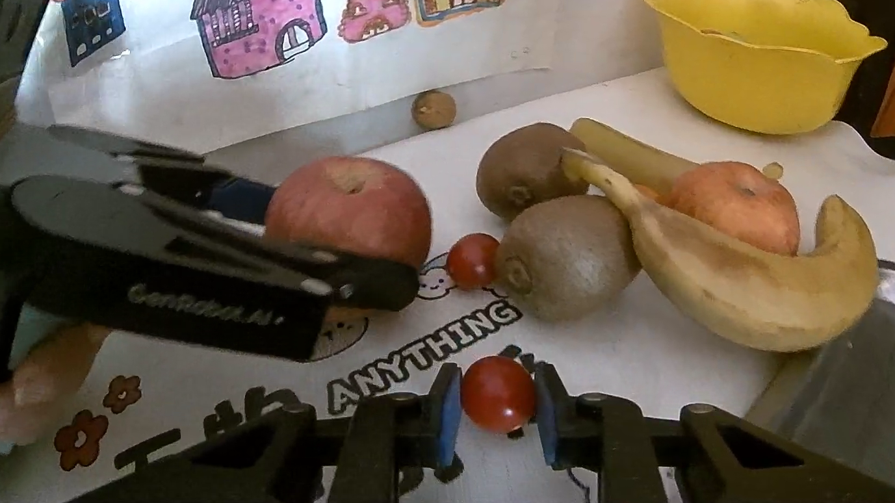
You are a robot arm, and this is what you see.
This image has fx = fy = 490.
If a spotlight sweeping sideways lit the kiwi seen at [566, 257] first and then the red apple seen at [732, 198], which way was it moving, left or right?

right

Which way, left or right, should you tell someone standing in front of the camera and facing it to turn so the banana seen at [765, 301] is straight ahead?

left

Does nudging the kiwi seen at [566, 257] on its left side, as the camera sees it, move it farther or closer, relative to the red apple seen at [732, 198]?

closer

